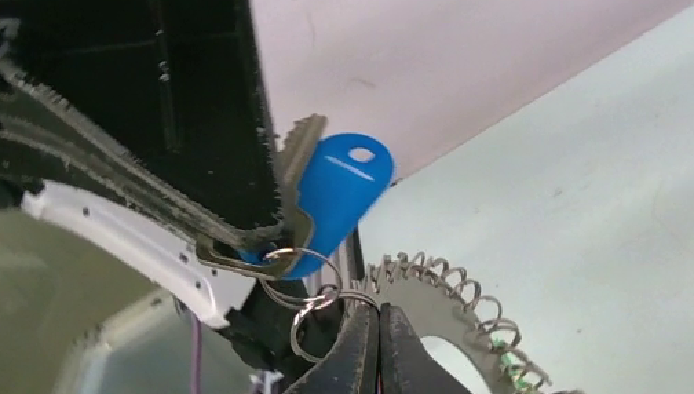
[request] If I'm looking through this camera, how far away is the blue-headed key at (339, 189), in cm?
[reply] Its depth is about 14.2 cm.
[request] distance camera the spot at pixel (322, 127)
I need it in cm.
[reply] Approximately 15.5 cm.
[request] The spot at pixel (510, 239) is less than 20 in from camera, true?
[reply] No.
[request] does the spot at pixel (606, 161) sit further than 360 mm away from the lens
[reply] Yes.
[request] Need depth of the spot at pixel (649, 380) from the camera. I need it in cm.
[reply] About 42.3 cm.
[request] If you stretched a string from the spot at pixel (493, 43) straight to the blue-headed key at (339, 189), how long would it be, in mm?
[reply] Somewhere around 684 mm.
